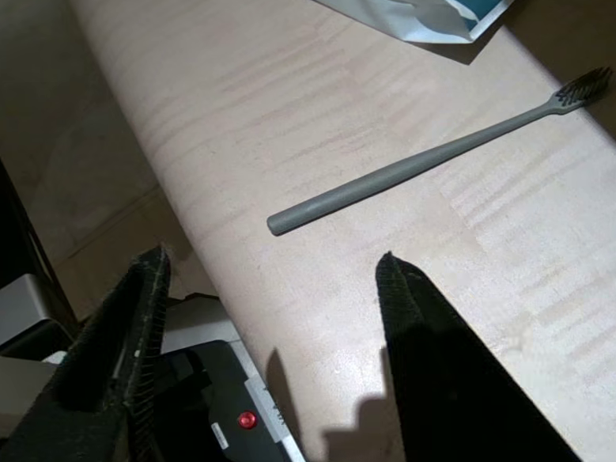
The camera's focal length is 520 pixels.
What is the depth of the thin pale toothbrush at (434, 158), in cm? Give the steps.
Actual span ≈ 17.6 cm
Edges: (271, 232), (609, 79)
Span in the image = √((609 − 271)² + (232 − 79)²) = 371 px
Depth = focal length × actual span ÷ span in the image = 520 × 17.6 ÷ 371 = 24.7 cm
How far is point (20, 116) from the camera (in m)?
1.39
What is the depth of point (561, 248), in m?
0.24
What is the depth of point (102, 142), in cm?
129.6
